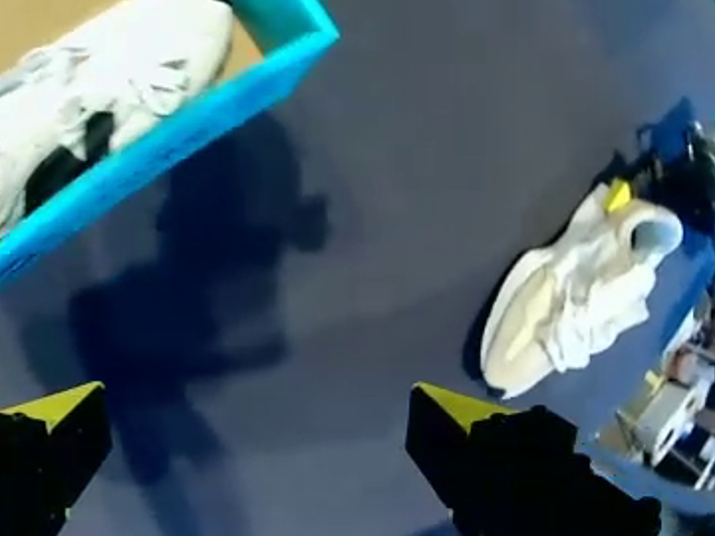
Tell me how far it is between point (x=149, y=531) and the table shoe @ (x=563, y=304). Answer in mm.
Roughly 500 mm
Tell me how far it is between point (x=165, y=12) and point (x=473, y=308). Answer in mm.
Roughly 383 mm
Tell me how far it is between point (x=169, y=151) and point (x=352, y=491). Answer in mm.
Roughly 404 mm
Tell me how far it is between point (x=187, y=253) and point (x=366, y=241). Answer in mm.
Roughly 155 mm
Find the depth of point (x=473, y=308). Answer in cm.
Roughly 43 cm
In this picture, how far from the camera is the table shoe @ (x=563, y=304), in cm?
Roughly 37 cm
